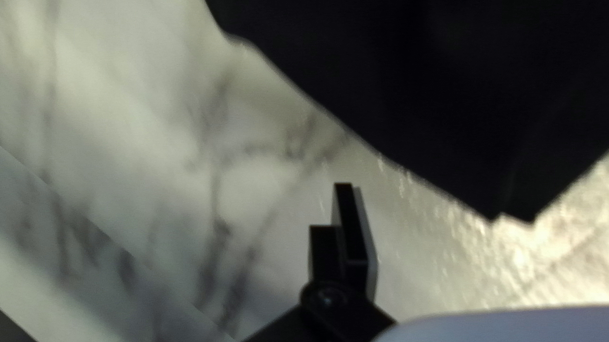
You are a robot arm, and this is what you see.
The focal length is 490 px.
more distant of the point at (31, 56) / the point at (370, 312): the point at (31, 56)
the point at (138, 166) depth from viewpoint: 273 mm
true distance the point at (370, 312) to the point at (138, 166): 209 mm
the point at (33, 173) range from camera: 310 mm
